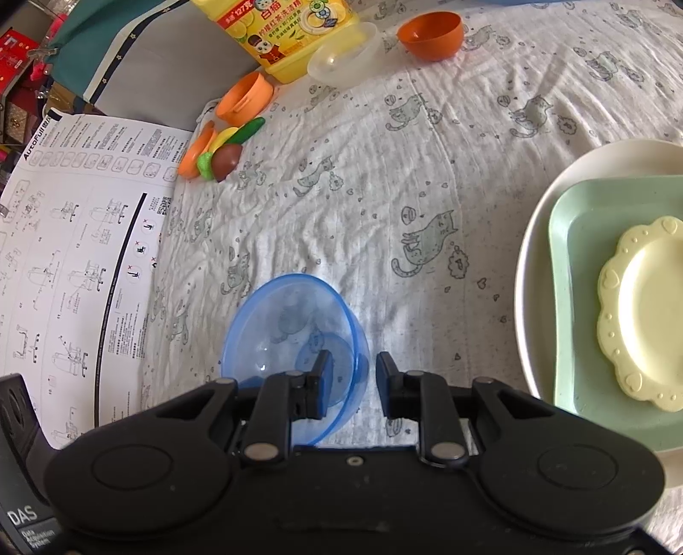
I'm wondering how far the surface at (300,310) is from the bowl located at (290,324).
Around 1.1 centimetres.
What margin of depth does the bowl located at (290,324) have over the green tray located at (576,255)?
4.1 centimetres.
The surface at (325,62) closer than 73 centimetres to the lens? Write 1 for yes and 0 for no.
1
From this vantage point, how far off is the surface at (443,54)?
Close to 23.0 centimetres.
